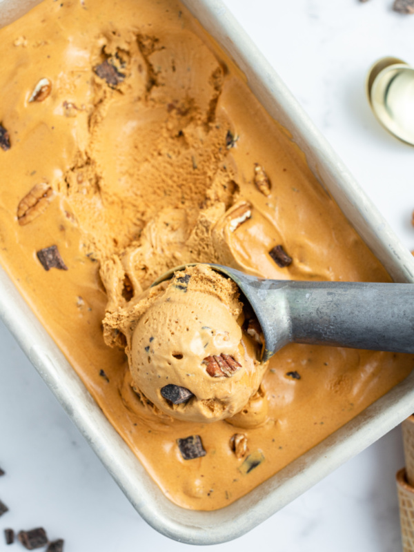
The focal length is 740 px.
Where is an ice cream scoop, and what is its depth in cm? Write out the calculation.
Pixel: (191, 346)
Edge pixels: (161, 283), (228, 417)
Span in the image = sqrt((228 - 161)**2 + (417 - 283)**2) = 150 px
Actual span ~ 5.4 cm
Distance from the camera = focal length * actual span / span in the image = 740 * 5.4 / 150 = 26.6 cm
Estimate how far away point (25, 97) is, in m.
0.287
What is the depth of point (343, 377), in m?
0.291
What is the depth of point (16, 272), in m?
0.294
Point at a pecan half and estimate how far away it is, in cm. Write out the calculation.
Pixel: (34, 203)
Edge pixels: (18, 223), (48, 185)
Span in the image = sqrt((48 - 18)**2 + (223 - 185)**2) = 48 px
Actual span ~ 1.9 cm
Distance from the camera = focal length * actual span / span in the image = 740 * 1.9 / 48 = 29.3 cm
